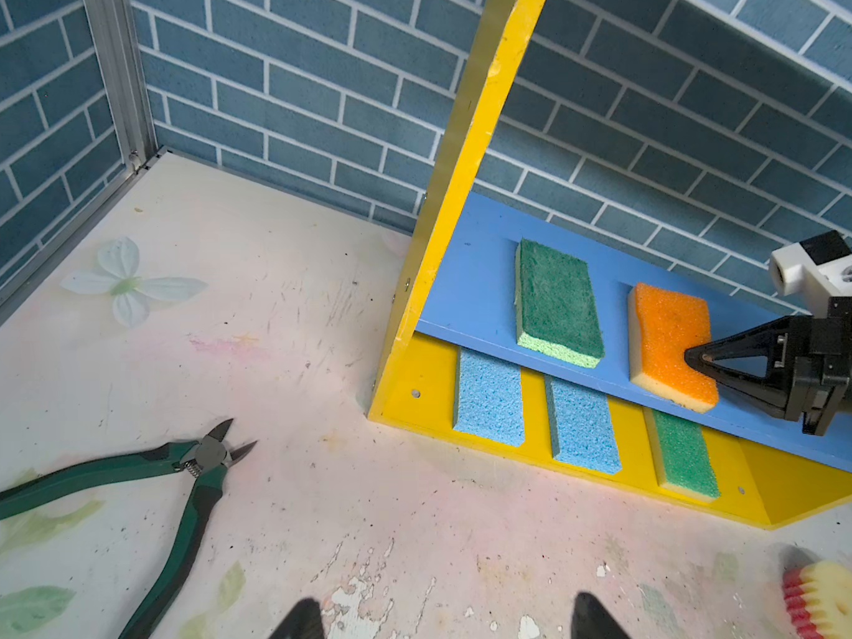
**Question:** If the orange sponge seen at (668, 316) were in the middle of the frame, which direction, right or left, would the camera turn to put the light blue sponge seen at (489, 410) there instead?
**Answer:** left

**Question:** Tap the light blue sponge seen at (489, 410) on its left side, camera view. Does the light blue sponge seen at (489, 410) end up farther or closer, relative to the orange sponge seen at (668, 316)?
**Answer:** closer

